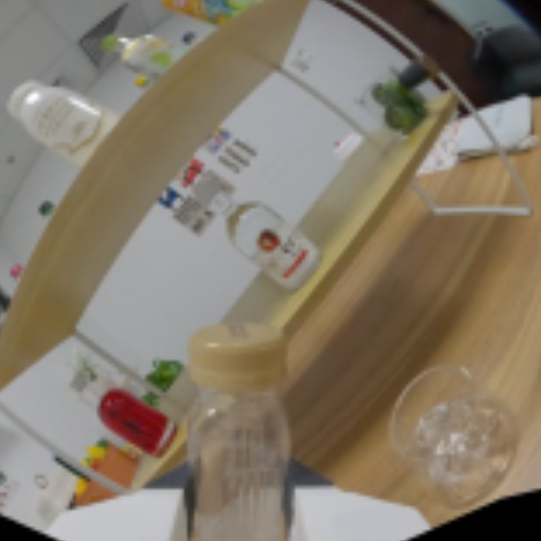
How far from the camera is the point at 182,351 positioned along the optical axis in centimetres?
202.8

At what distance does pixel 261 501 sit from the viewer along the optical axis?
8.3cm

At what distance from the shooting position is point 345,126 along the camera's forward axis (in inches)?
81.52

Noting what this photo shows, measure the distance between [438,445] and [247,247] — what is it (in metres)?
0.187

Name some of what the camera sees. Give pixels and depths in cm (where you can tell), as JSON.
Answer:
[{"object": "red-labelled bottle", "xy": [272, 244], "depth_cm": 20.5}, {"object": "tan cap", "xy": [241, 358], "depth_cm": 8.0}, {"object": "wooden table", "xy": [539, 324]}, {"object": "clear bottle", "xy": [241, 469]}, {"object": "white bottle", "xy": [60, 116], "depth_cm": 16.6}, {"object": "clear glass", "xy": [456, 428]}]

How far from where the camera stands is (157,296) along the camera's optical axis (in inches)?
77.48

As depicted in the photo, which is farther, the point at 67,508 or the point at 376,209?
the point at 67,508

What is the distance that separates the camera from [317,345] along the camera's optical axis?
483 millimetres

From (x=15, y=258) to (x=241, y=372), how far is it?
2.502 m

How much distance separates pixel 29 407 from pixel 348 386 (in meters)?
1.245

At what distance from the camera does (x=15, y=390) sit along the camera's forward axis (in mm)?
851

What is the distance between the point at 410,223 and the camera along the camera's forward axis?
483mm

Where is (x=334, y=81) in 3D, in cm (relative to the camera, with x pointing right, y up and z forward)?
(55.5, 153.1, 203.0)

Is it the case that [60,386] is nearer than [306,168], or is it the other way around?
[60,386]

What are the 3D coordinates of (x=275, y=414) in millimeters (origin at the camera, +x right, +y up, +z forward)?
(3, -45, 89)

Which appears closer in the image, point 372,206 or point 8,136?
point 372,206

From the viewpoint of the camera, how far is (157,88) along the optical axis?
0.165 m

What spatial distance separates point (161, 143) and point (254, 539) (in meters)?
0.279
